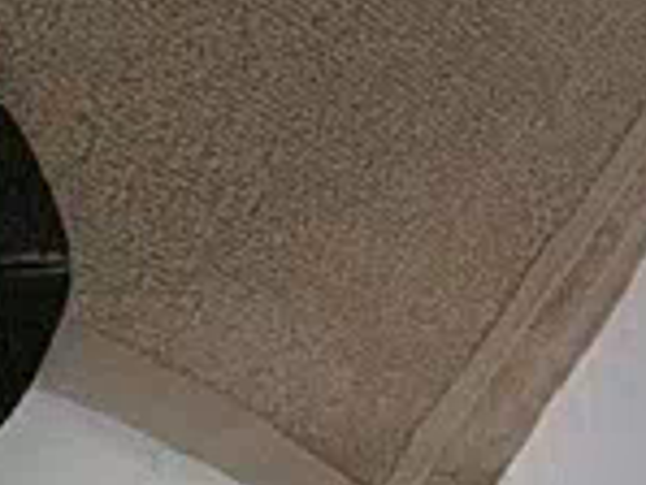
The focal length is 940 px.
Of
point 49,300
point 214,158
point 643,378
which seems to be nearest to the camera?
point 49,300

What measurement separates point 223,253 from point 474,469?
0.089m

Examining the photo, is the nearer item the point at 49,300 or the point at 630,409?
the point at 49,300

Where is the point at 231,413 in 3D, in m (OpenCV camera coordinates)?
(-0.022, 0.042, 0.229)

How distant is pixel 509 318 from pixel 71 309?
10.7 centimetres

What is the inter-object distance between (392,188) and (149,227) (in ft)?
0.192

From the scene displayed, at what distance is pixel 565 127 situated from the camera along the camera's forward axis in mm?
234

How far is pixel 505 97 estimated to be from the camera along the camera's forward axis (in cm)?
23.0

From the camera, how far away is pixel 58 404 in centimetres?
22.4

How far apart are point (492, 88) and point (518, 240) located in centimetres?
3.9

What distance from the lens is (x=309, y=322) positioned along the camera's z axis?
0.231m

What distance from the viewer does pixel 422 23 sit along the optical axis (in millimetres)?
221

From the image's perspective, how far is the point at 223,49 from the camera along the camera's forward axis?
212 millimetres

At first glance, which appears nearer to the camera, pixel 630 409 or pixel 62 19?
pixel 62 19

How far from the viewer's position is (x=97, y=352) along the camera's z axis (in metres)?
0.223

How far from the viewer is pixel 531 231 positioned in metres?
0.238

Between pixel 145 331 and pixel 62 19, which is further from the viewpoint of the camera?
pixel 145 331

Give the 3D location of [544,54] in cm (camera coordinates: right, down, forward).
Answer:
(5.4, -4.6, 22.8)

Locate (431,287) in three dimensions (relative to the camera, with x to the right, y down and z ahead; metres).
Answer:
(0.027, 0.011, 0.234)

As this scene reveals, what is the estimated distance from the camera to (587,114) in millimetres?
234

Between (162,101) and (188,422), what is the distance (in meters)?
0.076

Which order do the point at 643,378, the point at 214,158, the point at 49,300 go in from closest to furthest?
the point at 49,300 < the point at 214,158 < the point at 643,378
